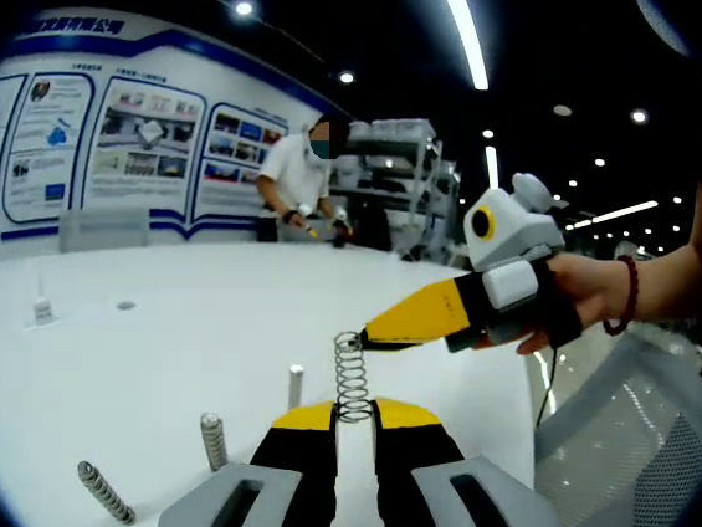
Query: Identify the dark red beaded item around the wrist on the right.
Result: It is a beaded bracelet.
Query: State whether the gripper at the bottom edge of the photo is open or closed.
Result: It is nearly closed, with its jaws pinched around the bottom of a spring.
Query: Which sits closer to the camera, point <562, 241> or point <447, 154>, in this frame?
Result: Of point <562, 241> and point <447, 154>, the shallower in depth is point <562, 241>.
Query: Estimate, in the real 3D scene, the distance from the point seen at <297, 384> to point <389, 226>.
Result: The vector from the point seen at <297, 384> to point <389, 226> has a length of 242 cm.
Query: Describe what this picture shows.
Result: Above a white table with a few small metal cylindrical pieces on it, a yellow-and-black gripper holds a coil spring while a second, hand-held gripper touches the spring's top, and a person in a white shirt stands in the background.
Query: Point <389, 226>: how much farther than point <498, 251>?
Result: Behind point <498, 251>, at a greater camera distance, sits point <389, 226>, by 235 cm.
Query: Of point <273, 137> and the point seen at <297, 384>, which one is farther from the camera?
Result: Between the point seen at <297, 384> and point <273, 137>, the object deeper in the scene is point <273, 137>.
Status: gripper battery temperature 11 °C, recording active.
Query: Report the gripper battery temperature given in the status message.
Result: The gripper battery temperature is 11 °C.
